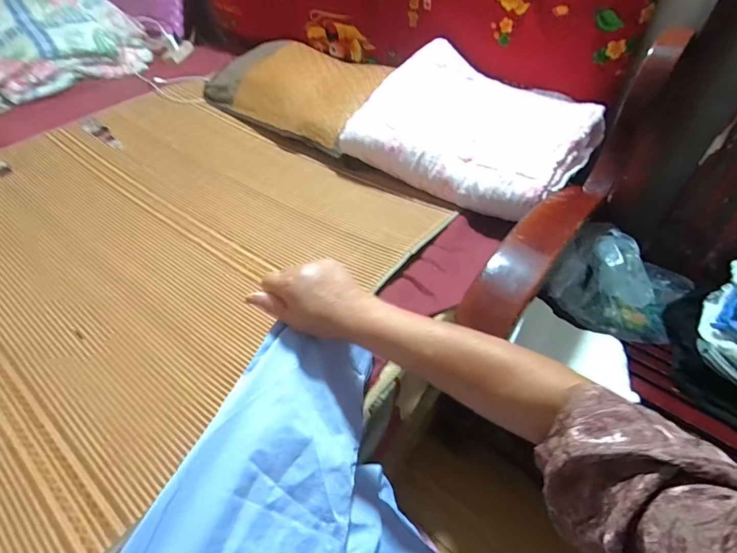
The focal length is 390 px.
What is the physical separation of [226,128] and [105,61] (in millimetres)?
601

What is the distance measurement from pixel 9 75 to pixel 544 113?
1.449 metres

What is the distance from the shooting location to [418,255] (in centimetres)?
66.4

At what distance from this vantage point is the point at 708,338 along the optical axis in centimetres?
63.4

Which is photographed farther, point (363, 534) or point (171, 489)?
point (363, 534)

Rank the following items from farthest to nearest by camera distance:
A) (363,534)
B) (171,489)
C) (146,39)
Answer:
(146,39)
(363,534)
(171,489)

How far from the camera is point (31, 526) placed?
42.3cm

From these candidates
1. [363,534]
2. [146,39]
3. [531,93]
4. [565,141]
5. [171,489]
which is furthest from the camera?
[146,39]

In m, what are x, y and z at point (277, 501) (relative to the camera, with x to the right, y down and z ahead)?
(-0.082, 0.202, 0.351)

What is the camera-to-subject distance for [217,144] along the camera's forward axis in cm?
99.2

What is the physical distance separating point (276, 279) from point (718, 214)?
0.826m

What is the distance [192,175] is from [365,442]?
0.693 metres

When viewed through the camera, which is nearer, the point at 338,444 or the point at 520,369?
the point at 520,369

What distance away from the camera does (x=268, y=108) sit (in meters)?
1.014

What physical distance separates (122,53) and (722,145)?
1.643m

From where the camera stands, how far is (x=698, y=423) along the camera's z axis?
0.595 metres

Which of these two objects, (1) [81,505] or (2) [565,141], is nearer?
(1) [81,505]

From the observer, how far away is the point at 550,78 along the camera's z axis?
2.760ft

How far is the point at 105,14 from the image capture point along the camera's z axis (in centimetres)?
134.6

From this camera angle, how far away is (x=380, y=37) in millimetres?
1062

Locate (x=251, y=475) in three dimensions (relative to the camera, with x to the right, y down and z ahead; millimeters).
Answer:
(-104, 177, 348)

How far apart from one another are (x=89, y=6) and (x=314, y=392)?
162.2 centimetres

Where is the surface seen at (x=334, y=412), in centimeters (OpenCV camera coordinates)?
(-3.7, 14.7, 42.0)
